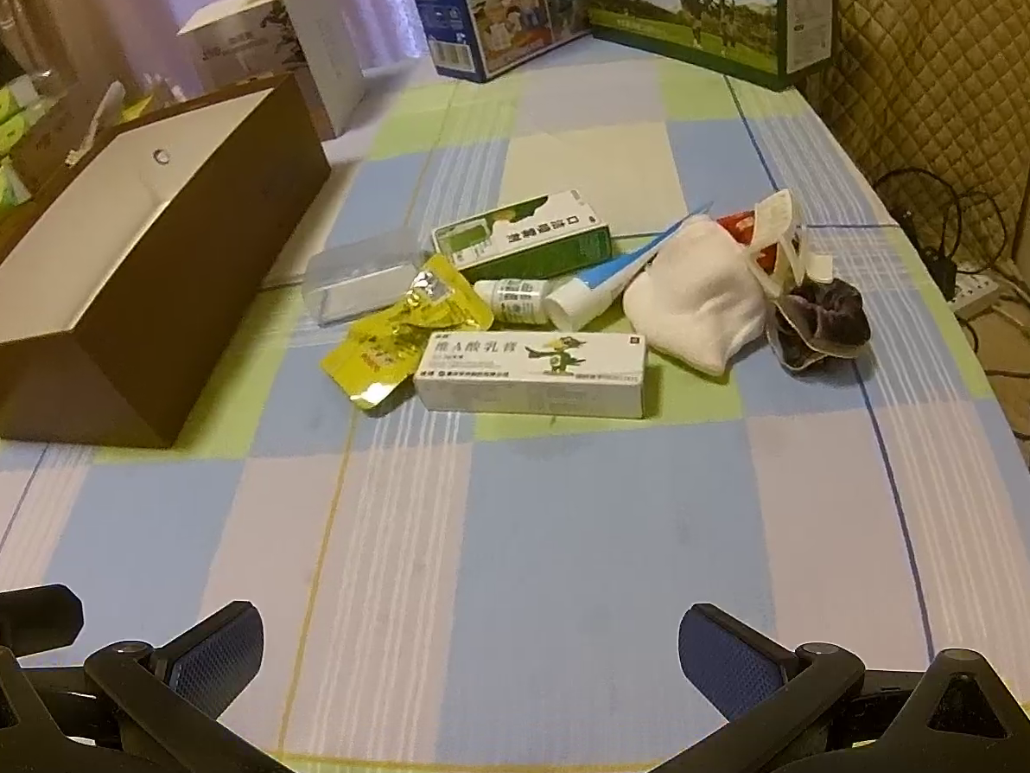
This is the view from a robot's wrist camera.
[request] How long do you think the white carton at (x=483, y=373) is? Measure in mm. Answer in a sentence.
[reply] The overall length of the white carton at (x=483, y=373) works out to 124 mm.
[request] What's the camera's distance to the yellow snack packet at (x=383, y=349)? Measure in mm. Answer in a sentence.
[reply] The distance between the lens and the yellow snack packet at (x=383, y=349) is 395 mm.
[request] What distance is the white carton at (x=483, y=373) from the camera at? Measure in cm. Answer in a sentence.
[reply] Measured from the camera, the white carton at (x=483, y=373) is 35 cm away.
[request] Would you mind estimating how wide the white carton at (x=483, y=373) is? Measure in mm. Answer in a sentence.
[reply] The span of the white carton at (x=483, y=373) from edge to edge is 47 mm.
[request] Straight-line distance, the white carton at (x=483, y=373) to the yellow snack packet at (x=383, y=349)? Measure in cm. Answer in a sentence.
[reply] The straight-line distance between the white carton at (x=483, y=373) and the yellow snack packet at (x=383, y=349) is 8 cm.
